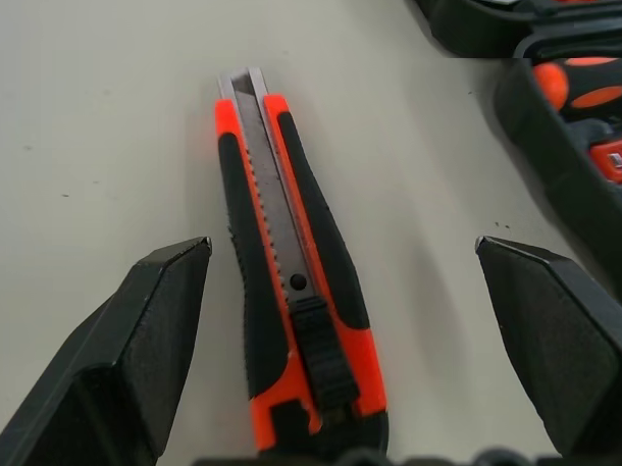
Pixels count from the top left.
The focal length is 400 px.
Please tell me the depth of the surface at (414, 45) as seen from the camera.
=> Roughly 0.195 m from the viewpoint.
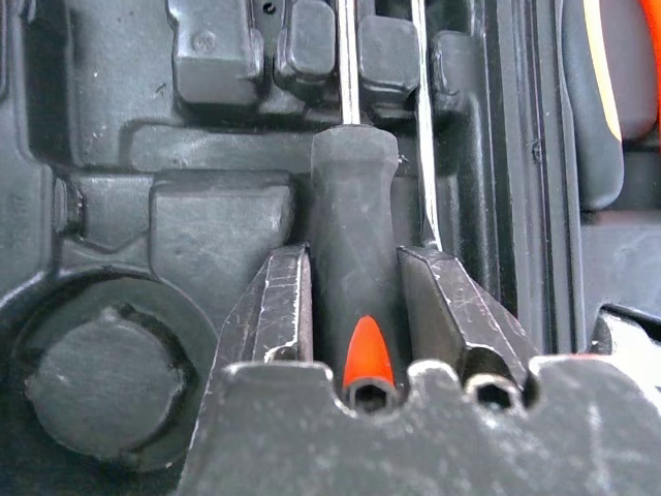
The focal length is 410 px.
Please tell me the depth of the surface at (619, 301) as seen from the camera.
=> Roughly 0.121 m from the viewpoint.
